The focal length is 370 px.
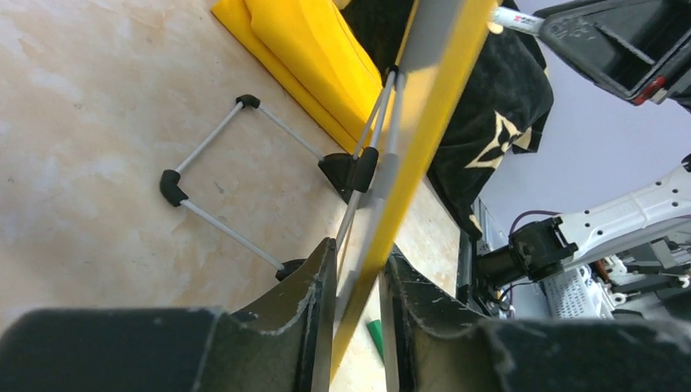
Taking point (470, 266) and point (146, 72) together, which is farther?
point (470, 266)

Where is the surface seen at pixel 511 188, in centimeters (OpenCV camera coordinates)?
(41.1, -1.9, 89.2)

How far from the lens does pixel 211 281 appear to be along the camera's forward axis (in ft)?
0.79

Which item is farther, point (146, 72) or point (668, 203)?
point (668, 203)

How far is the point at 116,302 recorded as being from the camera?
19.1cm

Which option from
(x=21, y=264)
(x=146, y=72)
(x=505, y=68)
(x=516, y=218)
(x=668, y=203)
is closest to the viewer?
(x=21, y=264)

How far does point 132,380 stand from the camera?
1.20 inches

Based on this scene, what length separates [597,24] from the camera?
0.761 ft

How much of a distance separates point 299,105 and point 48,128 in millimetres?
266

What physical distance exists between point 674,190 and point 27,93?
710mm

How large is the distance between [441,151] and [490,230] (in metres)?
0.31

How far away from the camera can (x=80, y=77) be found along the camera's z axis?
0.776 ft

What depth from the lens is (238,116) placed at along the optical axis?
1.125 feet

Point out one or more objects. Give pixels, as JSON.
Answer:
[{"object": "wire stand", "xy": [171, 189]}]

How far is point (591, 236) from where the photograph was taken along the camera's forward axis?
0.54 metres

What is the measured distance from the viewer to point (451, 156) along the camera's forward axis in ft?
2.12

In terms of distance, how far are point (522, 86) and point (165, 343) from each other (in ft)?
2.38

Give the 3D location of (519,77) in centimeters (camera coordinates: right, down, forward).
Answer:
(31.1, -21.0, 64.0)
